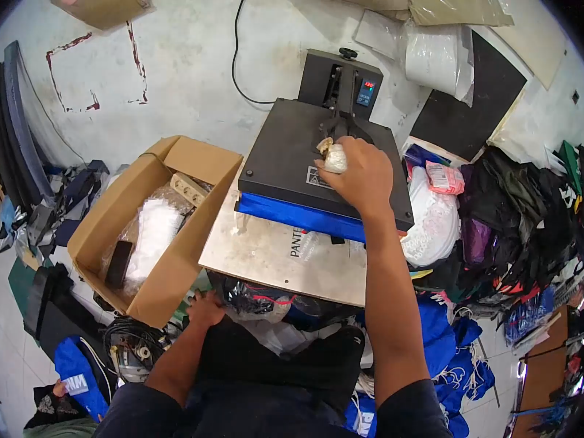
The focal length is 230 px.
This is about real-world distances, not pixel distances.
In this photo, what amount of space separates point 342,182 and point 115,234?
0.77m

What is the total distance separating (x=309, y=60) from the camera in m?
0.61

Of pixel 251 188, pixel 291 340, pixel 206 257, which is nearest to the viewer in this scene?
pixel 251 188

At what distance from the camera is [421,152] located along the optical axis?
862 mm

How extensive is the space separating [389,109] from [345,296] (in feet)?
2.59

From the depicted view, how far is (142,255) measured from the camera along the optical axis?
62.7 cm

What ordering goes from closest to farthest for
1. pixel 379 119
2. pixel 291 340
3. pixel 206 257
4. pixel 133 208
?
1. pixel 206 257
2. pixel 133 208
3. pixel 379 119
4. pixel 291 340

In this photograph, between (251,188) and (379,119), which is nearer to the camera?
(251,188)

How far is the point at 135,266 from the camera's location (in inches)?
23.38

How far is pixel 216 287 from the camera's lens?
65.8 cm

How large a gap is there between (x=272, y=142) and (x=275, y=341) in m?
0.90

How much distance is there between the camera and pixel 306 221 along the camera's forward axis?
0.46m

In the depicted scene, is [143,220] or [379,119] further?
[379,119]

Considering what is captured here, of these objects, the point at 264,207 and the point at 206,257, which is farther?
the point at 206,257

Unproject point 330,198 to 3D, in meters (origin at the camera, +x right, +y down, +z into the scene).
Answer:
(0.077, -0.041, 0.445)

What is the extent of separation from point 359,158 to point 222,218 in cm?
40.1

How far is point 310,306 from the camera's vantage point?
76.7 cm

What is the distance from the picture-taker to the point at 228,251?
1.761 ft

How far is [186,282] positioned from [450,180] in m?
1.05

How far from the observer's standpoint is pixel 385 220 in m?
0.32

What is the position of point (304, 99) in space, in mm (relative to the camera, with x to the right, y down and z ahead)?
(47, -418, 709)

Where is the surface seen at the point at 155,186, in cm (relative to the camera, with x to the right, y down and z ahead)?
(-51.6, -12.9, 73.5)

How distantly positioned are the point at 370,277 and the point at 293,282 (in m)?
0.24
